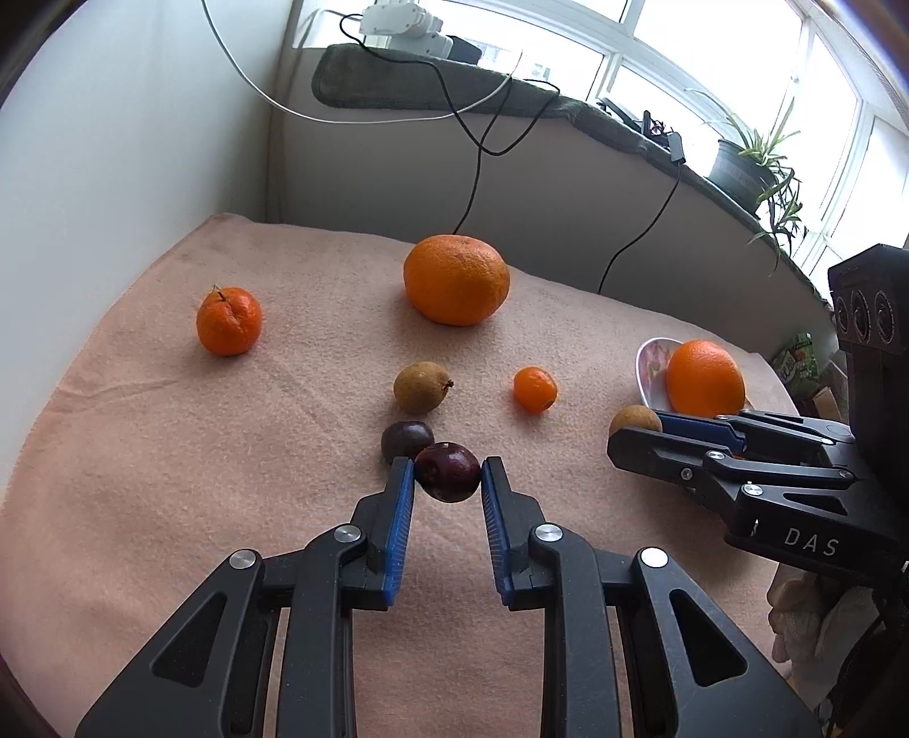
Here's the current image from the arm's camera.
To sit at the horizontal centre of the frame, the white floral plate seen at (651, 360) should move left.
Left/right direction to push the white floral plate seen at (651, 360) to the large orange seen at (455, 277): left.
